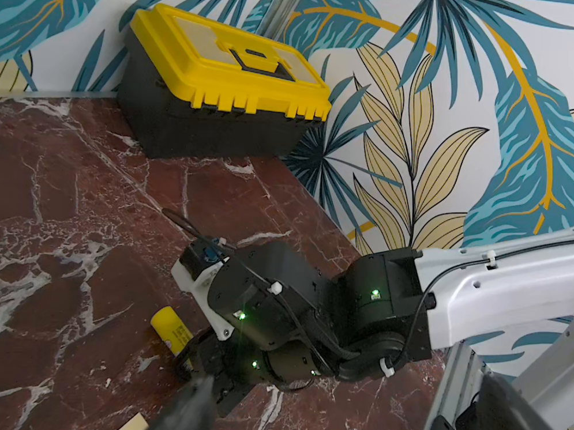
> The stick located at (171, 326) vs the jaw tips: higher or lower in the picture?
Higher.
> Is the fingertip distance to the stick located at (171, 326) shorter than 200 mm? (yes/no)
No.
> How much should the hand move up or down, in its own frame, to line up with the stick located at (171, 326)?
256 mm down.
